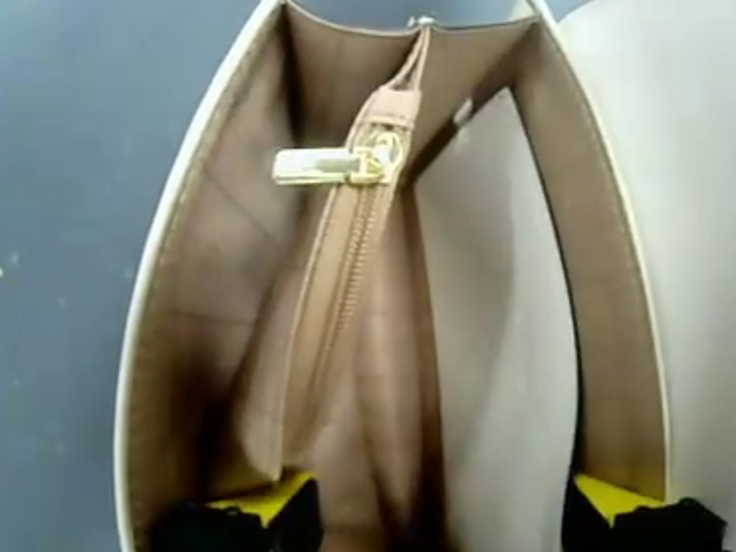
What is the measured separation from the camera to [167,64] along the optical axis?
0.178m

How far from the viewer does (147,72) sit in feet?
0.568

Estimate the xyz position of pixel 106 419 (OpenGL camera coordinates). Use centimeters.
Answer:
(-11.1, -5.4, -14.3)

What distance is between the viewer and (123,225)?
0.161 metres

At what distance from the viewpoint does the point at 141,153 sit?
16.8cm

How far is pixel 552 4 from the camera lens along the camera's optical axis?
32.8 cm

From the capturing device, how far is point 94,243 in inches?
6.06

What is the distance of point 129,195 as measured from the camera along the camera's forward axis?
0.536 feet

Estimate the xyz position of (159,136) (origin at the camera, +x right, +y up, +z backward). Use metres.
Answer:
(-0.099, 0.066, -0.172)

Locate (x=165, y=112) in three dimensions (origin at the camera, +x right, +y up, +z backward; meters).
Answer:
(-0.099, 0.079, -0.175)

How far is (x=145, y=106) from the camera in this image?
0.171 metres

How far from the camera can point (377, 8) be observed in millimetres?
236
